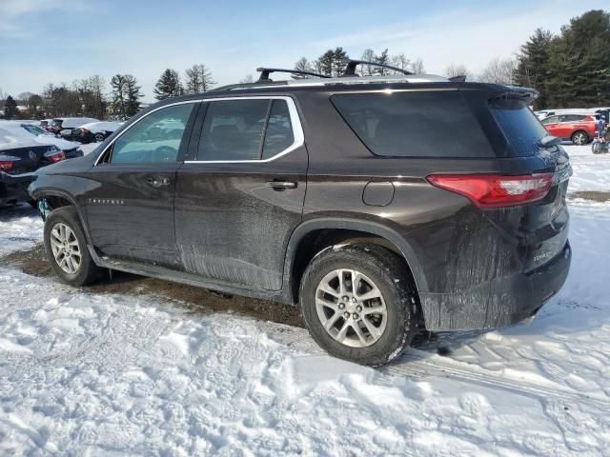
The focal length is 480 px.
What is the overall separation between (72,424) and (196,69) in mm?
66426

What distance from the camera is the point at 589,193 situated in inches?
344

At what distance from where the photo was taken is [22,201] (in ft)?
26.8

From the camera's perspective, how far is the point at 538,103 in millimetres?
48156

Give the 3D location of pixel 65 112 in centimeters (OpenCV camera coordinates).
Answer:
(-3039, -1468, 6106)

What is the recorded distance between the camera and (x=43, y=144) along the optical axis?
906 cm

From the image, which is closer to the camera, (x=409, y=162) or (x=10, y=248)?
(x=409, y=162)

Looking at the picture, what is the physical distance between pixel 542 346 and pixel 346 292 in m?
1.47

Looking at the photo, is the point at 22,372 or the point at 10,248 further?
the point at 10,248

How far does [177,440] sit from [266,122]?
2.12 m

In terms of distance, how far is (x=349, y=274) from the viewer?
307 centimetres

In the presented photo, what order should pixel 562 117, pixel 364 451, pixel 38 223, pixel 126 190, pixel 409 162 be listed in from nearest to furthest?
pixel 364 451
pixel 409 162
pixel 126 190
pixel 38 223
pixel 562 117

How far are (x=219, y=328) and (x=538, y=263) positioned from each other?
2.28 metres

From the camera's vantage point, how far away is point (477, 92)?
2.80 m

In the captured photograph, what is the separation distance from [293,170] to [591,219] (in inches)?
212

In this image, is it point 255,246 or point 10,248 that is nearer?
point 255,246

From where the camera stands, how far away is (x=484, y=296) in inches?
110

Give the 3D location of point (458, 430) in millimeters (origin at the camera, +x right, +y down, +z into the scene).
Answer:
(791, 1041, 2475)

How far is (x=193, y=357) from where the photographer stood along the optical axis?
3266 mm

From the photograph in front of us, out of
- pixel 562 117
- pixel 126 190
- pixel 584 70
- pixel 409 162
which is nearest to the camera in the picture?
pixel 409 162

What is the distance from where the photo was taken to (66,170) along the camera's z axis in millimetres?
4609

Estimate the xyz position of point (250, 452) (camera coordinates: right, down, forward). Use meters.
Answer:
(-0.27, 1.10, 2.36)

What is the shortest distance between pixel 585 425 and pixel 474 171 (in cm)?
144
